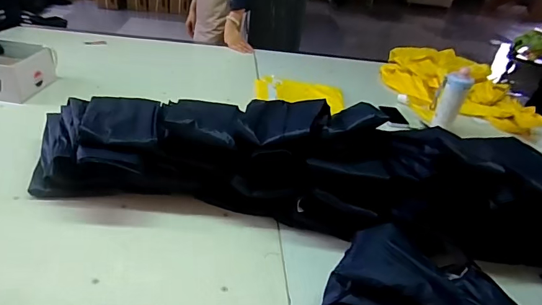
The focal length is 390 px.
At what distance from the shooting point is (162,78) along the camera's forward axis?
1611 millimetres

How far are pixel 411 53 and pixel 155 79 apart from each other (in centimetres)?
124.3

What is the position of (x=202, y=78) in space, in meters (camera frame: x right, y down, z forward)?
(-0.290, -0.304, 1.626)

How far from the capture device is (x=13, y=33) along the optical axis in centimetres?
179.2

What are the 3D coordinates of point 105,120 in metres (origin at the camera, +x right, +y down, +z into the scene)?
(-0.363, -0.069, 0.827)

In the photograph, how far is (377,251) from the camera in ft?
2.29

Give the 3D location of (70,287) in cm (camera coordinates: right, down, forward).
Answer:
(-36.2, 24.4, 65.4)

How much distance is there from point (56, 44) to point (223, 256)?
4.830 ft

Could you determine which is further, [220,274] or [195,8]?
[195,8]

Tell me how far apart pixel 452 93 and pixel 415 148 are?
0.64 meters

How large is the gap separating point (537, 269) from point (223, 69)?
1.31 meters

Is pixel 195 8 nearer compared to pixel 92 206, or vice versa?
pixel 92 206

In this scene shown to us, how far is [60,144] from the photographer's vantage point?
2.661 feet

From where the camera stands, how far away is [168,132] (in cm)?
82.5

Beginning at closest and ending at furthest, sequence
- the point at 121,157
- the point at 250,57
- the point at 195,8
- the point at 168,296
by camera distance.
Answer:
the point at 168,296 → the point at 121,157 → the point at 250,57 → the point at 195,8

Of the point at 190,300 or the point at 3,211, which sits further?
the point at 3,211

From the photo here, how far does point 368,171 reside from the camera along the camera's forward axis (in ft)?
2.68

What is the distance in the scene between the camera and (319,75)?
1935 mm

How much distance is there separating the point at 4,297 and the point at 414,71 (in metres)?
1.78

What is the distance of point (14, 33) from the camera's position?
70.94 inches

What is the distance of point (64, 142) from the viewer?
32.10 inches

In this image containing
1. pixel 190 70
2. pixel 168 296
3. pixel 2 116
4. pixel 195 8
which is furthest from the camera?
pixel 195 8

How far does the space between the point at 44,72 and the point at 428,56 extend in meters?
1.66
